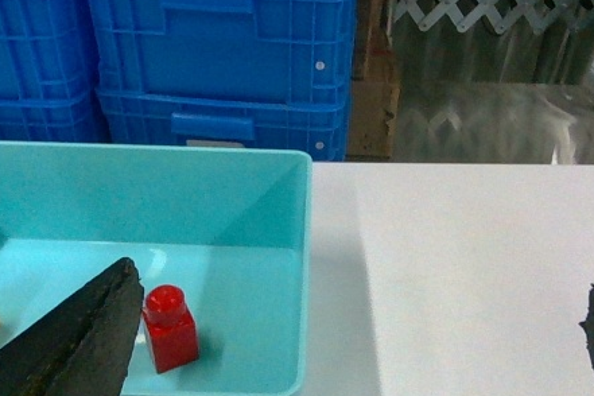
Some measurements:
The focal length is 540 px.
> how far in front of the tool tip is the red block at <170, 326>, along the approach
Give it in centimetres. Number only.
18.0
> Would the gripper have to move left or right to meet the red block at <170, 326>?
left
